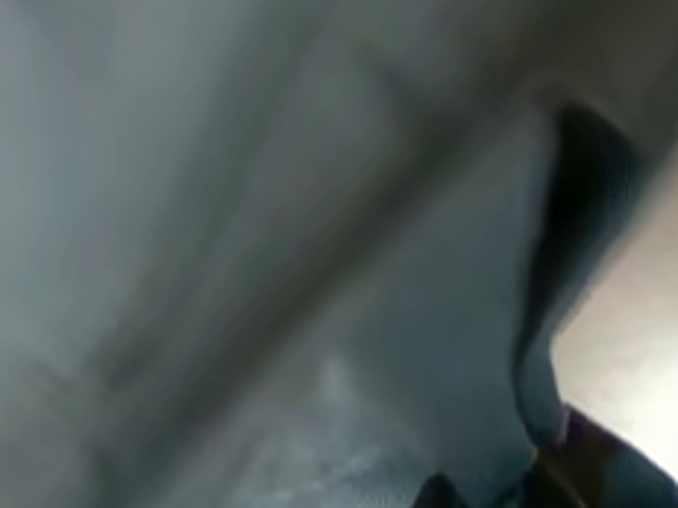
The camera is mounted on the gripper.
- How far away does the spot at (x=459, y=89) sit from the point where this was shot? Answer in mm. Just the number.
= 261
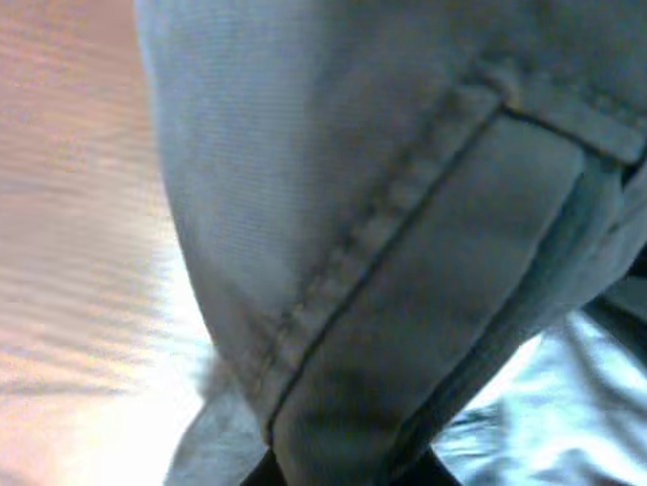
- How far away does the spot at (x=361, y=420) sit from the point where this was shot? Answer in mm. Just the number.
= 74
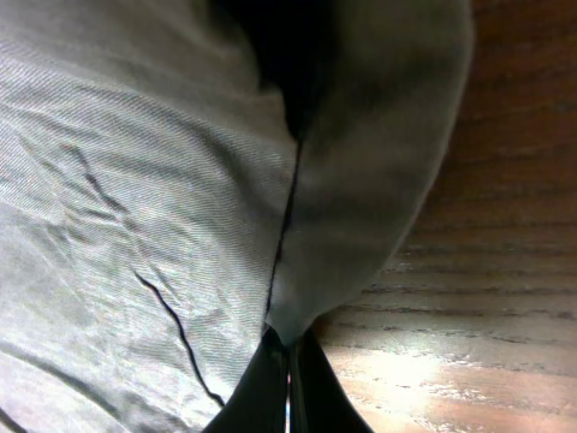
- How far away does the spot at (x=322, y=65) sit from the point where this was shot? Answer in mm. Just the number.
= 60
